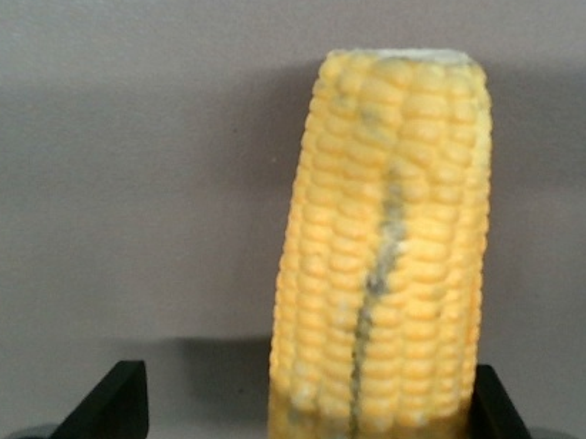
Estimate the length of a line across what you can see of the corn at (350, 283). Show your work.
True size: about 4.3 cm
Edges: (278, 277), (480, 294)
Size in pixels = sqrt((480 - 278)^2 + (294 - 277)^2) = 203 px
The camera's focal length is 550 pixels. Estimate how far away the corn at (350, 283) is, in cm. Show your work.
Distance from the camera = focal length * true size / size in pixels = 550 * 4.3 / 203 = 11.7 cm
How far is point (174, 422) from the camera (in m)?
0.166
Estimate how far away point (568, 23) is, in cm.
13.5
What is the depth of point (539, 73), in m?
0.138
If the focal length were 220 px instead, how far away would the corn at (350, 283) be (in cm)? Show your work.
Distance from the camera = focal length * true size / size in pixels = 220 * 4.3 / 203 = 4.7 cm
